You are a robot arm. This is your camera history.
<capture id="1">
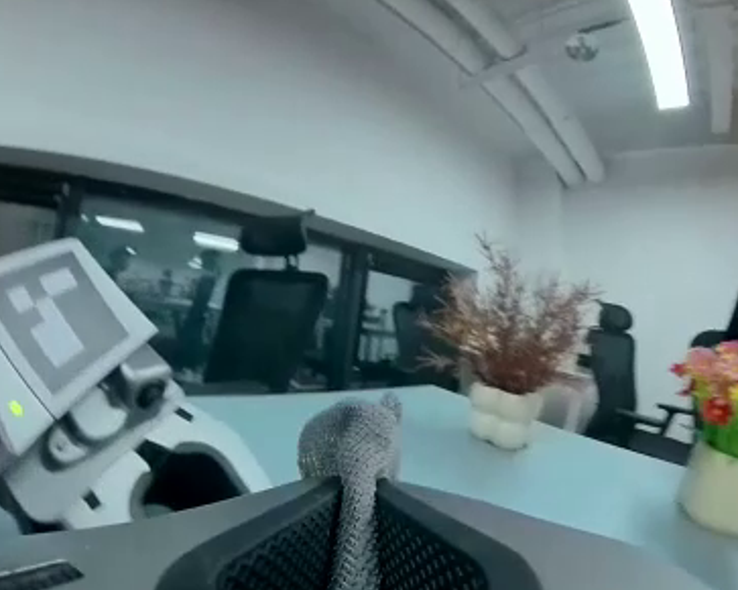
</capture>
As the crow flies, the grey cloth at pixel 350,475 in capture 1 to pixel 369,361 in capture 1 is 2.5 metres.
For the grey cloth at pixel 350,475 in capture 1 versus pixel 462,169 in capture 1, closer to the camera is the grey cloth at pixel 350,475 in capture 1.
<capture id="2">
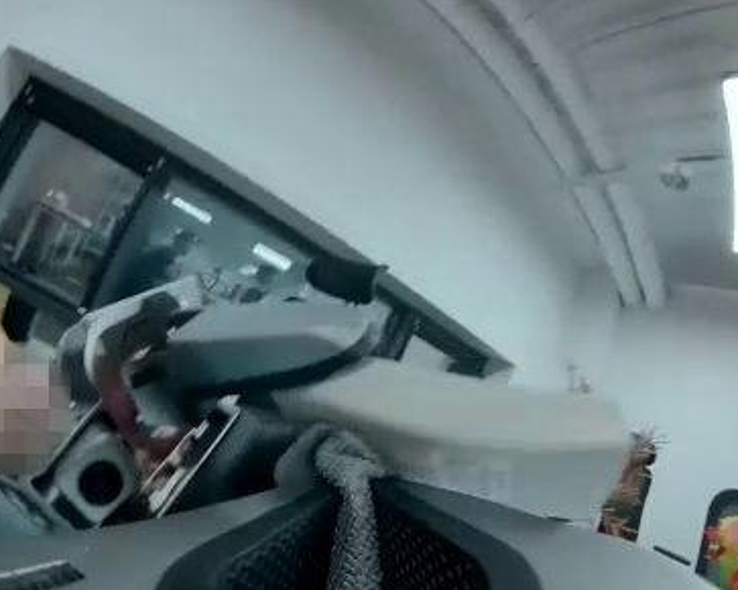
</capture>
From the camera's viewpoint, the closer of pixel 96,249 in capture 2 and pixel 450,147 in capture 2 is pixel 96,249 in capture 2.
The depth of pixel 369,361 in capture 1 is 2.6 metres.
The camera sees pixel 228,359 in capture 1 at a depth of 1.2 metres.
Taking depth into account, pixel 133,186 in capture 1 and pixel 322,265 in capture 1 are 1.4 metres apart.
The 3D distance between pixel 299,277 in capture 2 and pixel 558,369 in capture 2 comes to 2.8 metres.
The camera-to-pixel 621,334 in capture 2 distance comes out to 2.7 metres.
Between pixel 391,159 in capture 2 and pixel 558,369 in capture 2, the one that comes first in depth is pixel 391,159 in capture 2.
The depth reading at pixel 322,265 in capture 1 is 2.3 metres.
